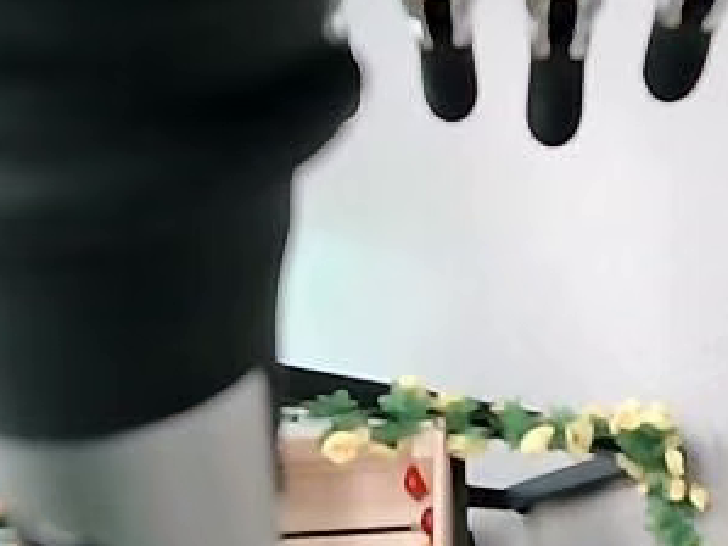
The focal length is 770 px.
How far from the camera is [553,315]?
40.43 inches

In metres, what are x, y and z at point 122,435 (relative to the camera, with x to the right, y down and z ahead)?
(-0.025, 0.018, 0.085)

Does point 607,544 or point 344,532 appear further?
point 607,544

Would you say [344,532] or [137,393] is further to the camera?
[344,532]

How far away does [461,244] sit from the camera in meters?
1.287

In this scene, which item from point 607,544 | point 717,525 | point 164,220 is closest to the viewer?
point 164,220

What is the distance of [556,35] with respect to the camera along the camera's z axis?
16.3cm

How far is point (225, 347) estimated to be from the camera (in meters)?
0.083

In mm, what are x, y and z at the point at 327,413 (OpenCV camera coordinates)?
(-30, 123, 669)

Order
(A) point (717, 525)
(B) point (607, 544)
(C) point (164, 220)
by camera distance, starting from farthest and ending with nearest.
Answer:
(B) point (607, 544) → (A) point (717, 525) → (C) point (164, 220)

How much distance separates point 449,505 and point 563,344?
40.5 centimetres

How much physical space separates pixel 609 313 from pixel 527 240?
0.223m

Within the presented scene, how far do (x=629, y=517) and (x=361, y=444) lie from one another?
376 millimetres

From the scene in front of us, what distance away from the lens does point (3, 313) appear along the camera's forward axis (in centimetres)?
7.5

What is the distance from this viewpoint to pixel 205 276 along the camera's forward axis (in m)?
0.077

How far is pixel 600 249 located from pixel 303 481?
485mm

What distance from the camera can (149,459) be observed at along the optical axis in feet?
0.289

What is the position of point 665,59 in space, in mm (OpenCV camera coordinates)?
(64, -45, 157)

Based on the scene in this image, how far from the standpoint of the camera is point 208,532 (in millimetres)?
98

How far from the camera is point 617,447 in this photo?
71.8cm

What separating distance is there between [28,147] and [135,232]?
0.035 feet

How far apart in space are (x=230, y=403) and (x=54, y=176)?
34 mm
